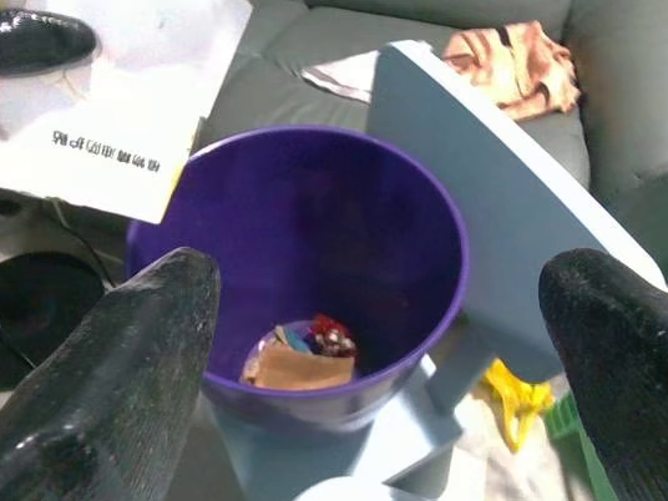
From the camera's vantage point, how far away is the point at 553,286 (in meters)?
0.095

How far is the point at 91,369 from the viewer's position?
0.203ft

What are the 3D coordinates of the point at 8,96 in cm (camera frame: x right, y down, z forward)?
(-16.8, -8.0, 26.4)

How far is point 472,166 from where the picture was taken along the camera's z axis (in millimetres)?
464

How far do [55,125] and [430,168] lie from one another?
34.9 cm

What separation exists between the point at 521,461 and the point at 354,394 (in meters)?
0.633

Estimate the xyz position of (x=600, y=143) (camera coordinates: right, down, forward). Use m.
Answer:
(0.371, -0.148, 0.686)

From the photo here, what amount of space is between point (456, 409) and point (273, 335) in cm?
25.9

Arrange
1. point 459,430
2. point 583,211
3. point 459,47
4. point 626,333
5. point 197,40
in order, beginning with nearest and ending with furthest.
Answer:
point 626,333, point 197,40, point 583,211, point 459,430, point 459,47

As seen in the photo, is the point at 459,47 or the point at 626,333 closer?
the point at 626,333

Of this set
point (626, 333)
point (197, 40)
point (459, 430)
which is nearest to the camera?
point (626, 333)

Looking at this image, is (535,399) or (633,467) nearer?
(633,467)

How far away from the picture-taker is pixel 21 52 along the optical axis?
0.248m

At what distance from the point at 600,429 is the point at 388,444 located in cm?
58.1

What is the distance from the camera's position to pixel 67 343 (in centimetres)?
6.8

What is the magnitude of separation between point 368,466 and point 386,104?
1.402ft

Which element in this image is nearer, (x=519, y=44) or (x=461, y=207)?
(x=461, y=207)

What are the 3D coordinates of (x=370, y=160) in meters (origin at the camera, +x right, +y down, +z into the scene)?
(0.037, -0.091, 0.508)

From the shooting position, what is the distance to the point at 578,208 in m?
0.383

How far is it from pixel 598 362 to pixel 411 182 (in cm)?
41.5

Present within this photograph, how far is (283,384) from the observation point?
1.950 ft

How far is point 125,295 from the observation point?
0.077 m

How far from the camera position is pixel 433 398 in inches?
25.46
